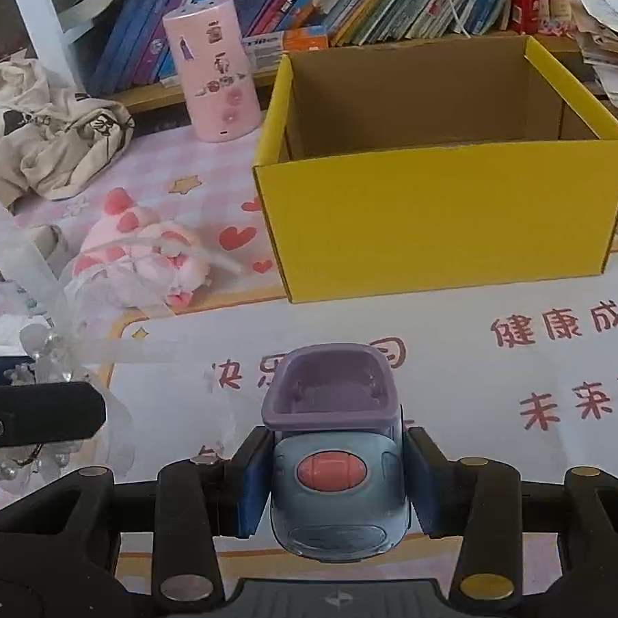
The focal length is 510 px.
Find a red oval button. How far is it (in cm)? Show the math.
Location: (324, 472)
Edge pixels: (296, 471), (366, 471)
Apparent size = 366 - 296 = 70 px
Real size ≈ 1.7 cm
Depth = focal length × real size / apparent size = 510 × 1.7 / 70 = 12.4 cm
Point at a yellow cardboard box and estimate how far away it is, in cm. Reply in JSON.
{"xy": [446, 163], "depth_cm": 28.4}
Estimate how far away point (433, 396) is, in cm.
31.0
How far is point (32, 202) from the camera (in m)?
0.57
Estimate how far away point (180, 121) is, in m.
0.64
